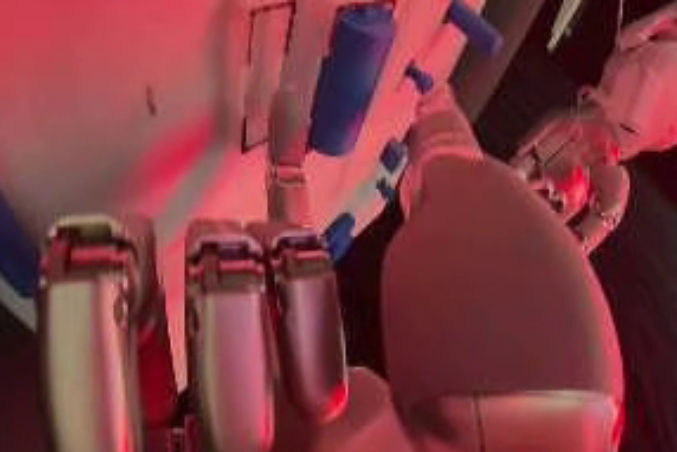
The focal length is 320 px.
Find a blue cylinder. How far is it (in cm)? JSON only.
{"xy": [351, 79], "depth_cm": 13.4}
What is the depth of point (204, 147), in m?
0.132
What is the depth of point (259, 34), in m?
0.103
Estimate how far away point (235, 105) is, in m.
0.131
